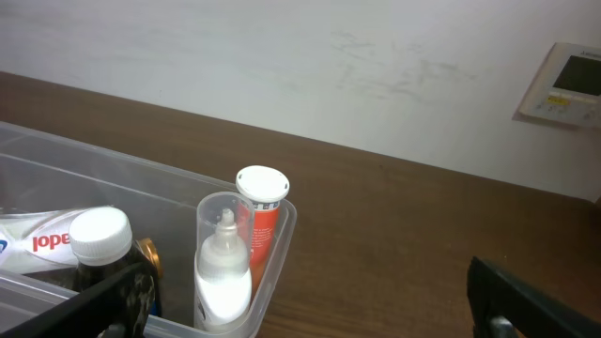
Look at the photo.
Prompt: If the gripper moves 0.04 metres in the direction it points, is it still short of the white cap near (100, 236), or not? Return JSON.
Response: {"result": true}

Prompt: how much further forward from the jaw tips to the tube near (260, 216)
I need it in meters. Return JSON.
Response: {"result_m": 0.091}

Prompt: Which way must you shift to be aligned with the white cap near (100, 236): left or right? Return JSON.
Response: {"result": "left"}

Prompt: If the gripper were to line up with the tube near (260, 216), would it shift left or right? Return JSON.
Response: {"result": "left"}

